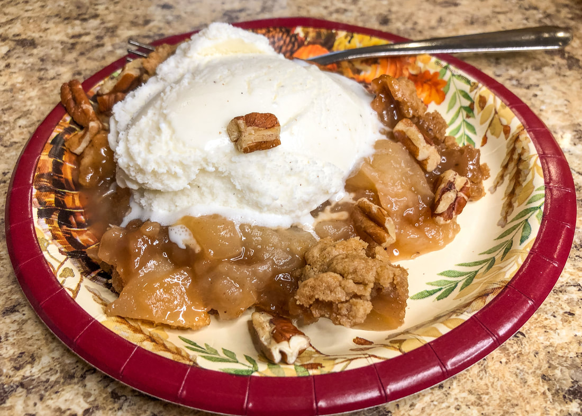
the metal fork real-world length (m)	0.189
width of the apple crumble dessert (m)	0.126
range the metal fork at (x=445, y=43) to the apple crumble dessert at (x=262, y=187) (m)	0.119
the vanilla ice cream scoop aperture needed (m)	0.086
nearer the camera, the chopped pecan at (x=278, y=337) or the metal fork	chopped pecan
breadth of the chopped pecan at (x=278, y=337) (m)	0.016
